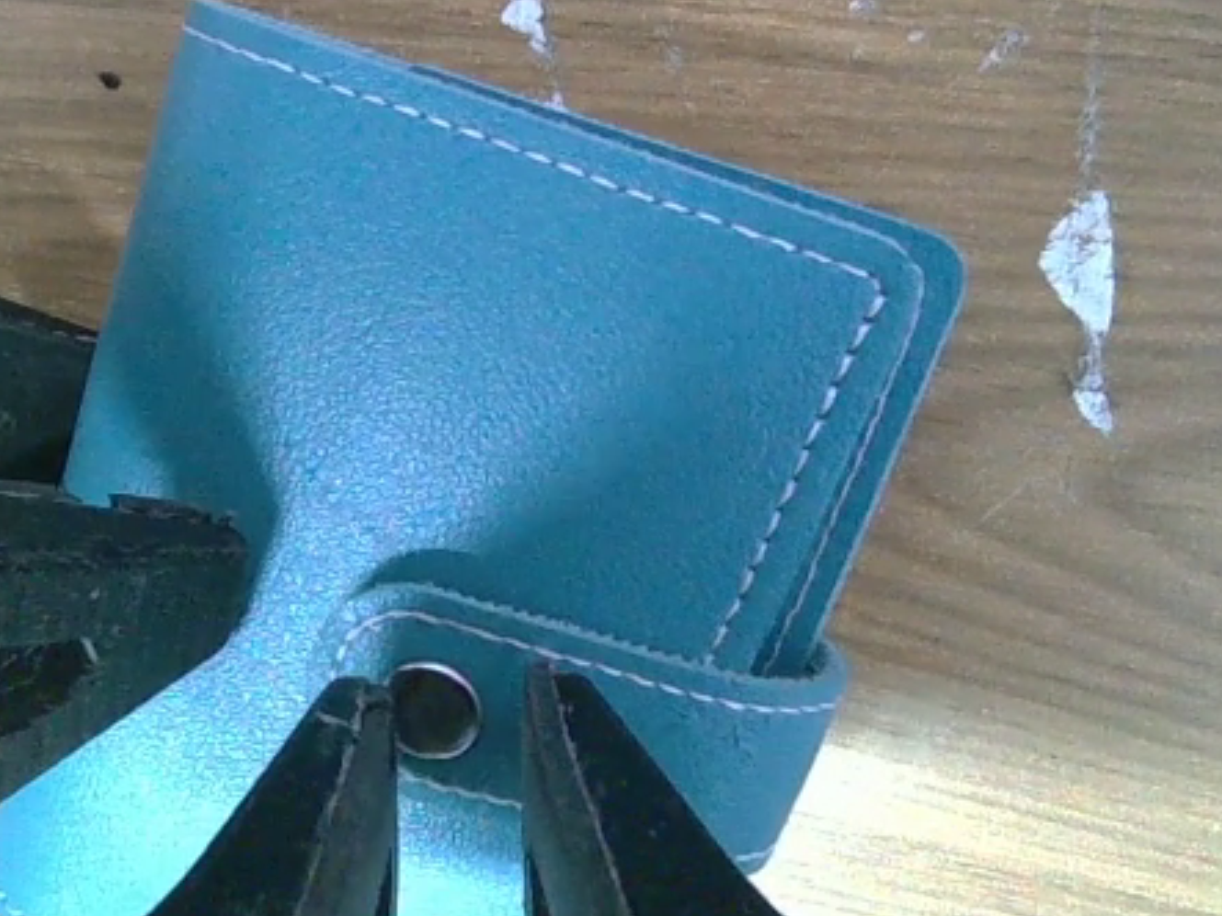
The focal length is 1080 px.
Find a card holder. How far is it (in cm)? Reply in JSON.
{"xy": [533, 382], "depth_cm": 9.6}
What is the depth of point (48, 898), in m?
0.116
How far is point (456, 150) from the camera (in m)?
0.096
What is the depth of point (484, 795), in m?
0.102
